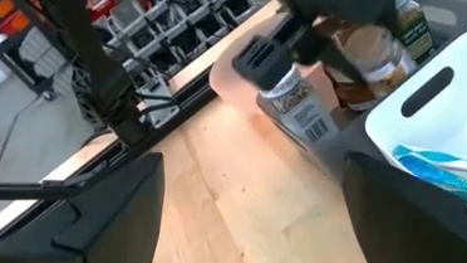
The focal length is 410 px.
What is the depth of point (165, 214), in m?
0.52
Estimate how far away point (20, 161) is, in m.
3.42
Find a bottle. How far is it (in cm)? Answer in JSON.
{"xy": [377, 53], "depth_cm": 33.4}
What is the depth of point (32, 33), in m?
2.60
